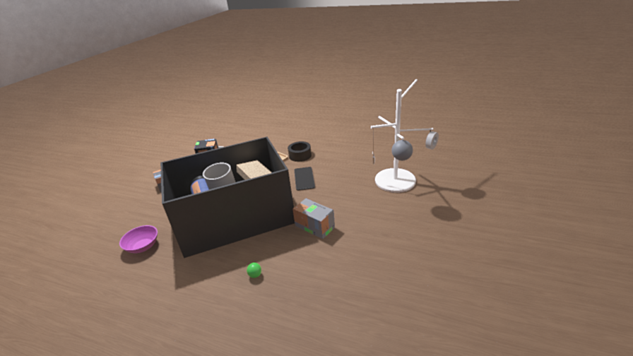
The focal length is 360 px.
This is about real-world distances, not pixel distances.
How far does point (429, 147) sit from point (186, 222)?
2.732 feet

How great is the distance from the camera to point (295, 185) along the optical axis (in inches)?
56.10

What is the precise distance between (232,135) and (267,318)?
1149 mm

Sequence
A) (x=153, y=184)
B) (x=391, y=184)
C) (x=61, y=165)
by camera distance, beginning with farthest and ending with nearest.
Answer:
(x=61, y=165), (x=153, y=184), (x=391, y=184)

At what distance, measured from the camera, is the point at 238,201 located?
1115 millimetres

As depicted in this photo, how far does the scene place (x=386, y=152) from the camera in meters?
1.591

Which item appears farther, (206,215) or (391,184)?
(391,184)

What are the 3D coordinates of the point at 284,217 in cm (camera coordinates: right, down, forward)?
(-10.9, 13.5, 121.4)

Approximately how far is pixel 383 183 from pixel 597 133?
101.9 centimetres

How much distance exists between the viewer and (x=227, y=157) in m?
1.308

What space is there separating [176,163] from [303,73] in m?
1.631

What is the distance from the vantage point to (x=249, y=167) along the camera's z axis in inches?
50.21

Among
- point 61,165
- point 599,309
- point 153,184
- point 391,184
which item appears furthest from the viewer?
point 61,165

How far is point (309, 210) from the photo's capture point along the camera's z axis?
46.18 inches

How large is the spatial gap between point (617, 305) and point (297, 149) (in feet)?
3.981

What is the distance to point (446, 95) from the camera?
6.837 ft

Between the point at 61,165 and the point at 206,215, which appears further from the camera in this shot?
the point at 61,165

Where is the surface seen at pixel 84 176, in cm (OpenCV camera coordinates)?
(-105.9, -0.8, 164.0)

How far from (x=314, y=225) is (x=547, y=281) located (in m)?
0.666

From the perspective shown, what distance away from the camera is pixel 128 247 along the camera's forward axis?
1.189m

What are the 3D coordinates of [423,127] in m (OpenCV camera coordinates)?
(0.526, -0.248, 1.766)

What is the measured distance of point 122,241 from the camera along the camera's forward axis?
46.65 inches

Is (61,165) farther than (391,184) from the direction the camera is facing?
Yes
